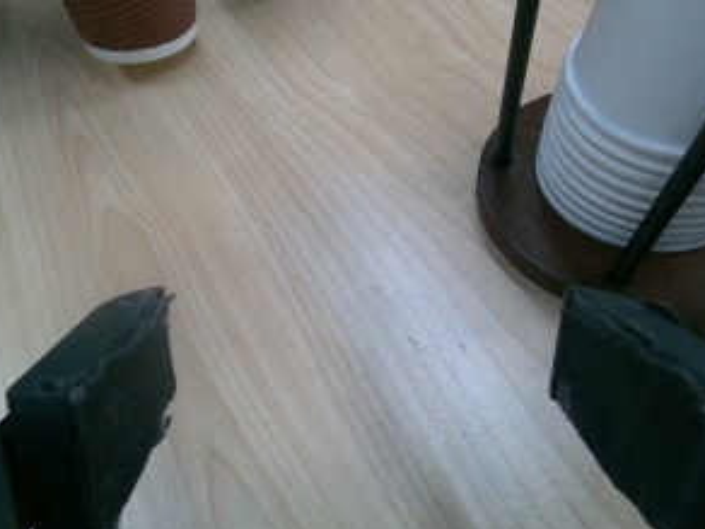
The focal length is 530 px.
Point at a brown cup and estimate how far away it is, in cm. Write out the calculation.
Pixel: (133, 30)
Opposite edges: (78, 32), (194, 32)
Size in the image = 194 - 78 = 116 px
Real size ≈ 5.8 cm
Depth = focal length · real size / size in the image = 530 · 5.8 / 116 = 26.5 cm
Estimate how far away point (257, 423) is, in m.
0.18
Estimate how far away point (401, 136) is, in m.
0.24
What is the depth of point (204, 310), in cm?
20.8
